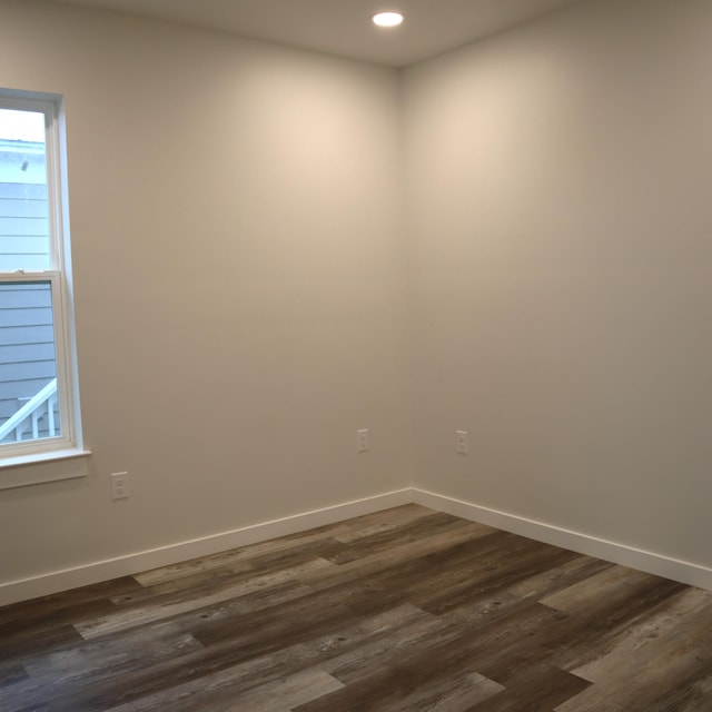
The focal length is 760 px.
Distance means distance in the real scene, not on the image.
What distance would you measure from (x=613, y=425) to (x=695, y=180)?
3.49ft

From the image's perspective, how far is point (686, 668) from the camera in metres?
2.42

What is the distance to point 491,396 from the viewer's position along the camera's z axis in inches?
152

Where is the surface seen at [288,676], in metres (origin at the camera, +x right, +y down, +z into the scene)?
(-0.22, 1.04, 2.46)

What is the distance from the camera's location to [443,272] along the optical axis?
13.3 ft

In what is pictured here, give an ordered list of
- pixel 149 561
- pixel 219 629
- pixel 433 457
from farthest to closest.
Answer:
pixel 433 457
pixel 149 561
pixel 219 629

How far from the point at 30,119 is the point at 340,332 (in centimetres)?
176

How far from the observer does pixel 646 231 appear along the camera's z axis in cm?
311

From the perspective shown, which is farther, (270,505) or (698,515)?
(270,505)

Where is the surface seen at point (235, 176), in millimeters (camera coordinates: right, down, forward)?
(-576, -857, 3623)

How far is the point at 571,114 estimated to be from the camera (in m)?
3.35

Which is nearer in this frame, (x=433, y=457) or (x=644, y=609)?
(x=644, y=609)

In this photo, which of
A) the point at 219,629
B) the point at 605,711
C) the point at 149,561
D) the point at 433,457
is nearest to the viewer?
the point at 605,711

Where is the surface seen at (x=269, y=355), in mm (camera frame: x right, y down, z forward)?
(-428, -3, 3773)

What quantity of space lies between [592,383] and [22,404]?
2466 mm

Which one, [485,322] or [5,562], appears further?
[485,322]

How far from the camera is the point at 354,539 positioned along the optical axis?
3.78m

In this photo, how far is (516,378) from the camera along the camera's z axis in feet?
12.2

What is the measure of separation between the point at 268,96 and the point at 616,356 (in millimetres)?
2053

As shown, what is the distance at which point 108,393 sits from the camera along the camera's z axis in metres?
3.30

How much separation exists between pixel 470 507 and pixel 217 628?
166 cm

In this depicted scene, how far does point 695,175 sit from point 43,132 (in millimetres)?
2664

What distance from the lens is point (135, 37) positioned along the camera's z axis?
329 centimetres
